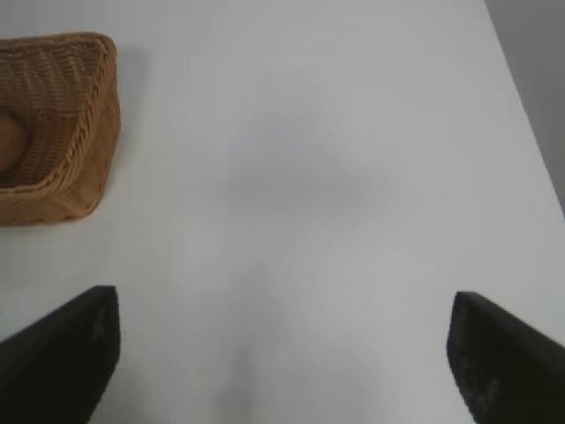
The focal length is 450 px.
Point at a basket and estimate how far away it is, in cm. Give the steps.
Pixel: (57, 79)
Endpoints: (60, 35), (60, 221)
Size in the image = 221 - 35 = 186 px
True size ≈ 17.7 cm
Depth = focal length * true size / size in the image = 450 * 17.7 / 186 = 42.8 cm
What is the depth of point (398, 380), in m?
0.31
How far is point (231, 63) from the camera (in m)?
0.51
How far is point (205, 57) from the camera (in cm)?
51.9
